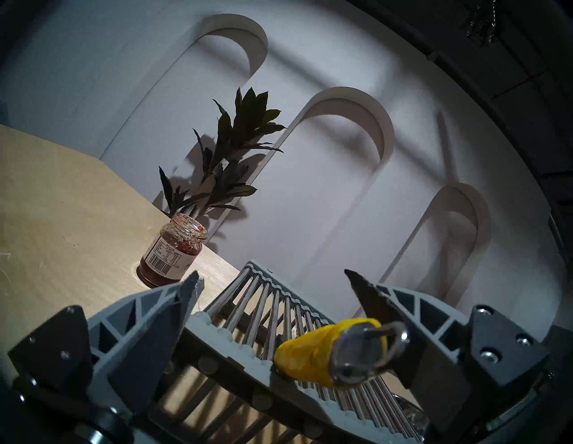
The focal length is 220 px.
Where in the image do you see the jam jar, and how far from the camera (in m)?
(170,251), 0.254 m

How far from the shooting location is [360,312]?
6.072ft

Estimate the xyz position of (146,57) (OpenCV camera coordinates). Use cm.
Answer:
(-118.1, -142.8, 160.4)

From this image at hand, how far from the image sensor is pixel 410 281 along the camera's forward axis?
188.0cm

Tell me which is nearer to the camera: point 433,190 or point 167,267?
point 167,267

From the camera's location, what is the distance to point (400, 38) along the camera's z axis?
1692 millimetres

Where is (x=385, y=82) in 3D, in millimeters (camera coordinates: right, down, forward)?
(887, -1174, 1689)

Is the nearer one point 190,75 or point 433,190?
point 433,190

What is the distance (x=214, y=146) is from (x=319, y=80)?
994 millimetres

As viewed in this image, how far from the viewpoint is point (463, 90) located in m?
1.727

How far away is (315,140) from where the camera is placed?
185.9 centimetres

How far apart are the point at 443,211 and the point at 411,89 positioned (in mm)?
1151

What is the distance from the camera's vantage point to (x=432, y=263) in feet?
6.206

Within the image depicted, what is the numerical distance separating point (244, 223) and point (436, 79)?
219.6 cm

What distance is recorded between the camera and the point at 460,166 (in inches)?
67.64

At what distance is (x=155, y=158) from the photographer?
178.9 cm

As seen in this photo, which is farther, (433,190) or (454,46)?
(454,46)

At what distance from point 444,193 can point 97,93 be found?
333.4cm
